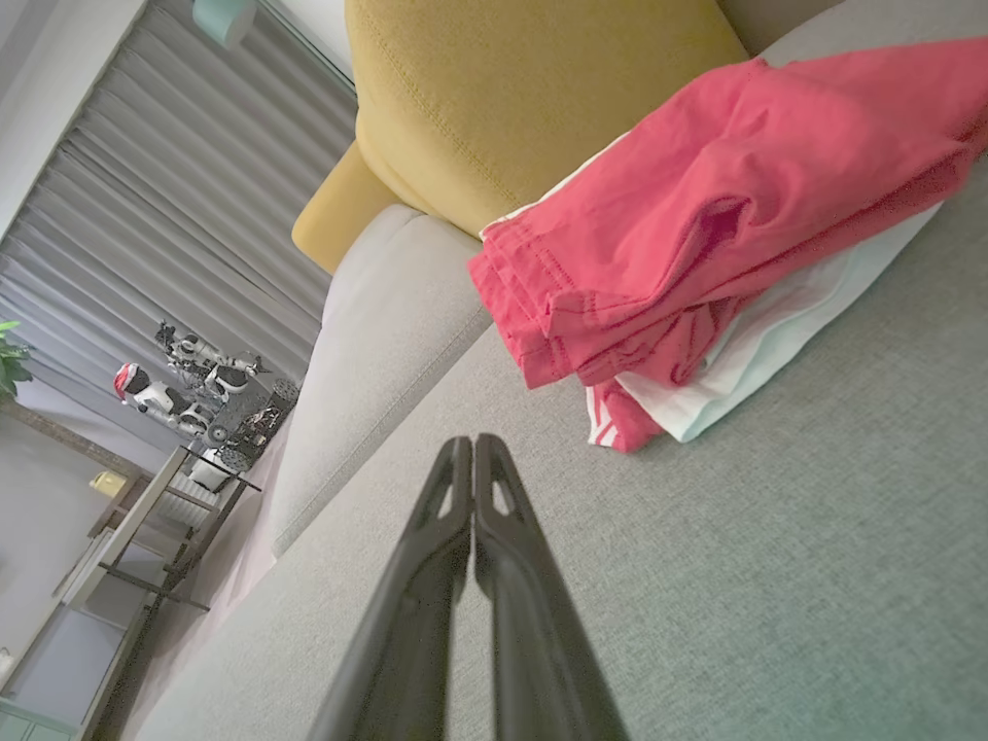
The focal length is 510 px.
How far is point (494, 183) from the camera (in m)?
0.552
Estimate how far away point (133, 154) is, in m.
3.181
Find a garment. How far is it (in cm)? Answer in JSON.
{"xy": [735, 237], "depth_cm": 16.5}
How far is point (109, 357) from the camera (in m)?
3.595
